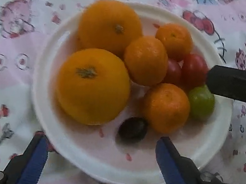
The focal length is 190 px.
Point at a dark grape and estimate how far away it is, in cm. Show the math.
Position in the image: (132, 128)
Endpoints: (117, 130), (147, 130)
Span in the image = 147 − 117 = 30 px
Actual span ≈ 2.6 cm
Depth = focal length × actual span ÷ span in the image = 190 × 2.6 ÷ 30 = 16.5 cm
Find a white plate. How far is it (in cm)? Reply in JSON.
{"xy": [87, 154], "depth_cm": 14.3}
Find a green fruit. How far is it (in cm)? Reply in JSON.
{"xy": [202, 101], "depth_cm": 15.8}
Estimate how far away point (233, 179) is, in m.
0.15
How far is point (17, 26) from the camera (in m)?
0.19
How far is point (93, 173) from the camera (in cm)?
12.8
